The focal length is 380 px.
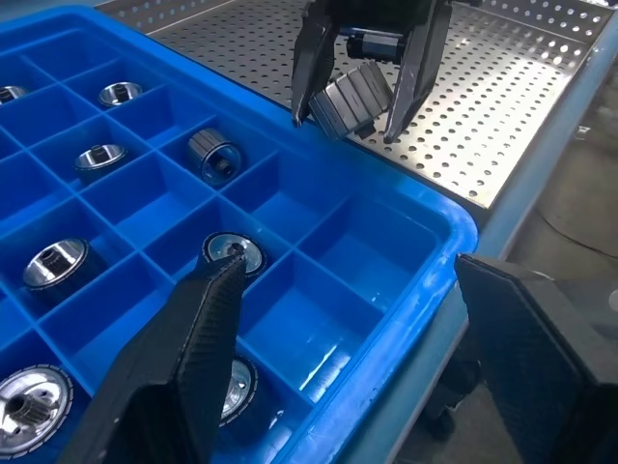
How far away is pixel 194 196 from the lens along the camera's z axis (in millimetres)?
234

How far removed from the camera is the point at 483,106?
35.6 centimetres

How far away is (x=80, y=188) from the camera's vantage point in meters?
0.244

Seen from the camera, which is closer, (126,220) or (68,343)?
(68,343)

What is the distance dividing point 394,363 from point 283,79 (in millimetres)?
308

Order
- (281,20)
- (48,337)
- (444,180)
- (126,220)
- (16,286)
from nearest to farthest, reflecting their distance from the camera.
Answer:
(48,337), (16,286), (126,220), (444,180), (281,20)

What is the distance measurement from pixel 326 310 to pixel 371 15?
157 mm

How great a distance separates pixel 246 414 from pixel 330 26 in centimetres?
19.1

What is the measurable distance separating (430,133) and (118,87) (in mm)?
254

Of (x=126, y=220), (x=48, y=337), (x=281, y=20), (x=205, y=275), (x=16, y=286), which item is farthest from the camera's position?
(x=281, y=20)

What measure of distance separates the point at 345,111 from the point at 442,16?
70 millimetres

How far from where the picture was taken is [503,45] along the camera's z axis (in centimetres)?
44.0

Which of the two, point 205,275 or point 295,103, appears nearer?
point 205,275

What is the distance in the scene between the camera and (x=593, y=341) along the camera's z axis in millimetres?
63

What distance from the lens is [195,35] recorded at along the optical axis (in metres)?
0.423

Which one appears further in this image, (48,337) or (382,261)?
(382,261)

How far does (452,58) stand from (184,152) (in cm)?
32.4

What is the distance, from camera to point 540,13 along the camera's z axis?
46.3 centimetres

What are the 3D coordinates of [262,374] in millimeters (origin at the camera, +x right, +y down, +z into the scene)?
(-19, 59, 159)

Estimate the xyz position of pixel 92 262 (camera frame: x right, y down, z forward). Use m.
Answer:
(-0.114, 0.014, 0.199)

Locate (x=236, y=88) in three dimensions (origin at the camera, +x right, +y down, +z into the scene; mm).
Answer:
(-47, -97, 249)

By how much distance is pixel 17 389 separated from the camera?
153 mm

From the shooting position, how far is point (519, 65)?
1.351 ft
